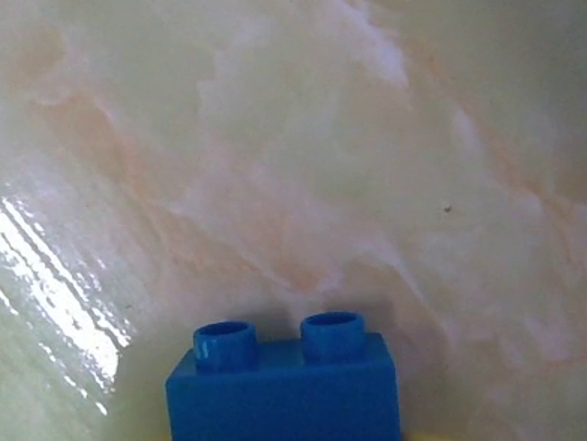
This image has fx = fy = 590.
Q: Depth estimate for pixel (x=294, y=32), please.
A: 90 millimeters.
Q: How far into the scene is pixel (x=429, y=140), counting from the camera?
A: 90 millimeters.
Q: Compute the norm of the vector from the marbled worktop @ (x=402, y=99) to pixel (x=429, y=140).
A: 7 millimeters.
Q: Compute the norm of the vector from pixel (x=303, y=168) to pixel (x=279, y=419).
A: 37 millimeters.
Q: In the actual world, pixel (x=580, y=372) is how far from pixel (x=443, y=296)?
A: 25 millimeters.
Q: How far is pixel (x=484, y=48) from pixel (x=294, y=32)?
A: 29 millimeters.
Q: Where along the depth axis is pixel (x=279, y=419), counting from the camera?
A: 78 millimeters.
